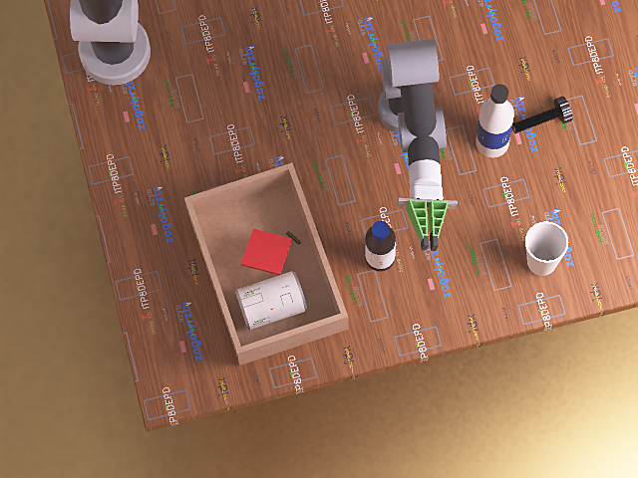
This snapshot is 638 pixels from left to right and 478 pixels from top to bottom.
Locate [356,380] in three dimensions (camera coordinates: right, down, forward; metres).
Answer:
(0.077, 0.293, 4.356)

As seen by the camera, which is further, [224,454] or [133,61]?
[224,454]

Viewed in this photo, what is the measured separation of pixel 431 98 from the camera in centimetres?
352.0

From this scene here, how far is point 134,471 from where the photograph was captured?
4.305 m

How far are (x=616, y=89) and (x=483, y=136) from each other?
28.8 centimetres

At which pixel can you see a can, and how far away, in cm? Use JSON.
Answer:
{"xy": [270, 300], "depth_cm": 363.8}

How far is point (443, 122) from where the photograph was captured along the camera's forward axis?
3.623m

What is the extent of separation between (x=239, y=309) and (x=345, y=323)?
0.626 feet

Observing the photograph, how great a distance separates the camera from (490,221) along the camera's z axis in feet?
12.319

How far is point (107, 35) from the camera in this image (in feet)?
12.101

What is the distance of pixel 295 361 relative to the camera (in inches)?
144.86

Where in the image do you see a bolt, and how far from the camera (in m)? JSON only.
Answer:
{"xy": [547, 116], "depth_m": 3.782}

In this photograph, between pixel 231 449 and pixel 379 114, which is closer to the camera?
pixel 379 114

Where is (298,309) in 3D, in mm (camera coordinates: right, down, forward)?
(-35, 121, 3655)

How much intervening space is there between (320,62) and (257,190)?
28.1cm

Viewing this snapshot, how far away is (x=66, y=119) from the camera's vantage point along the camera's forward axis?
4.560m

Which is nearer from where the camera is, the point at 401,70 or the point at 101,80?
the point at 401,70

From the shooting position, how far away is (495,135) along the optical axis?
369.4 centimetres

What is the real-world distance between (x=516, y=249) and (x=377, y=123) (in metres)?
0.343
